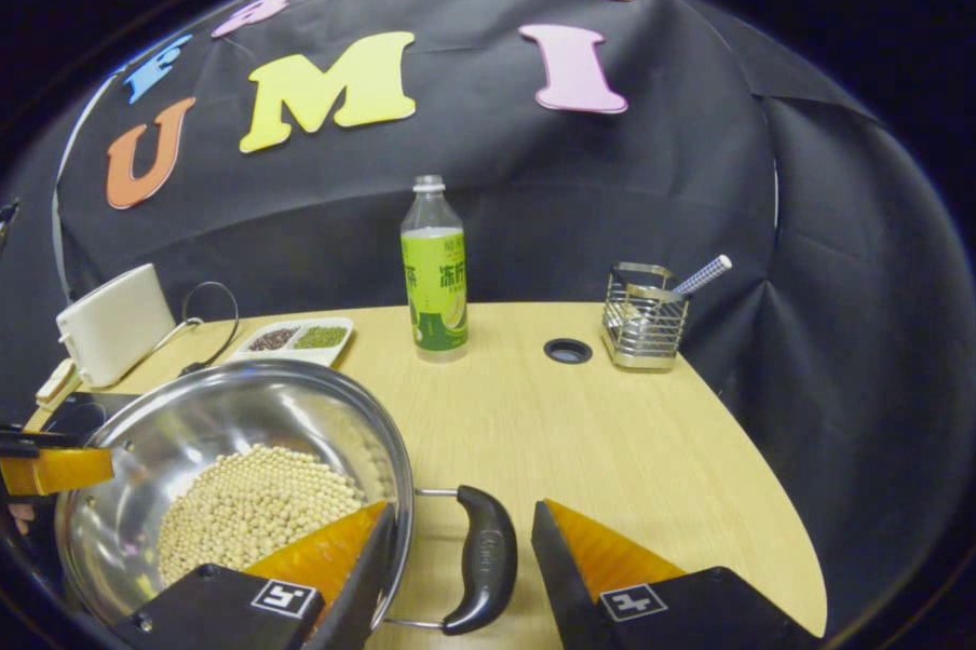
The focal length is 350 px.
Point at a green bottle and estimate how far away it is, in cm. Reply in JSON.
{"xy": [432, 229], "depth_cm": 29.3}
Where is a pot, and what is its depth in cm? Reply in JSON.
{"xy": [269, 402], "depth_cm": 23.4}
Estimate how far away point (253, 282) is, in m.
0.58
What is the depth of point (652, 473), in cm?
22.6
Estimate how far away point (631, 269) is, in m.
0.37
